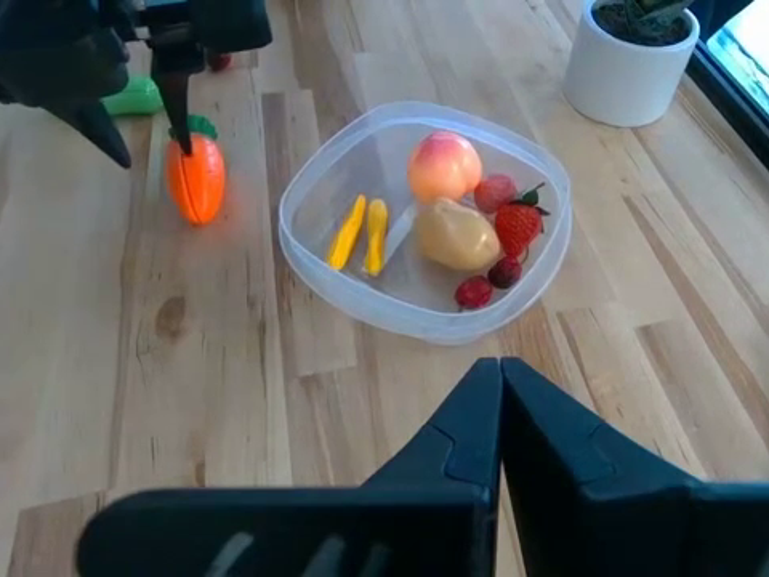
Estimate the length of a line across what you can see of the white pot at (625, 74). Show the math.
Real size ≈ 10.3 cm
Opposite edges: (572, 47), (682, 76)
Size in pixels = √((682 − 572)² + (76 − 47)²) = 114 px
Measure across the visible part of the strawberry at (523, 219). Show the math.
Real size ≈ 3.1 cm
Opposite edges: (513, 201), (534, 239)
Size in pixels = √((534 − 513)² + (239 − 201)²) = 43 px
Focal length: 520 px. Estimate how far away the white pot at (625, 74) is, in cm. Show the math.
Depth = focal length × real size ÷ size in pixels = 520 × 10.3 ÷ 114 = 47.0 cm
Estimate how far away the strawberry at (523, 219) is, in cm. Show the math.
Depth = focal length × real size ÷ size in pixels = 520 × 3.1 ÷ 43 = 37.5 cm
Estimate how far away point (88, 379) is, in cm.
30.1
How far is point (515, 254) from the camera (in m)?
0.354
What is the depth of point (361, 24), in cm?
54.5
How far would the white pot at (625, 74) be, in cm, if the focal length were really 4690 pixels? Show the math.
Depth = focal length × real size ÷ size in pixels = 4690 × 10.3 ÷ 114 = 423.7 cm
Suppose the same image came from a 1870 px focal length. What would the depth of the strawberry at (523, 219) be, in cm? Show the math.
Depth = focal length × real size ÷ size in pixels = 1870 × 3.1 ÷ 43 = 134.8 cm
